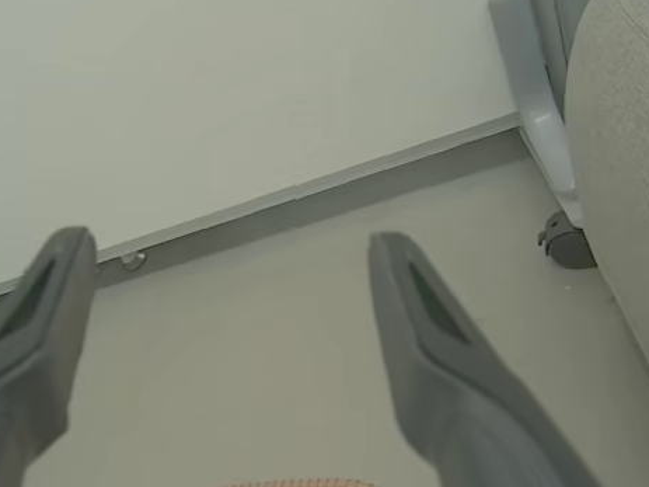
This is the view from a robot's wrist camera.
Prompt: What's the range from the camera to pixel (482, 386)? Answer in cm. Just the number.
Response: 8.5

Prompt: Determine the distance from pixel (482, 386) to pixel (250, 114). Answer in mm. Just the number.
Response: 769

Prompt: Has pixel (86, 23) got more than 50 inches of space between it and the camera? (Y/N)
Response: N

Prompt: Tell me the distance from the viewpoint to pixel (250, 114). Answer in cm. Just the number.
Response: 82.7

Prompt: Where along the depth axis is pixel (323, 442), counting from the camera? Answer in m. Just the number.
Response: 0.692

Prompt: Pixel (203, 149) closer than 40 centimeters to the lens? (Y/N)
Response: N

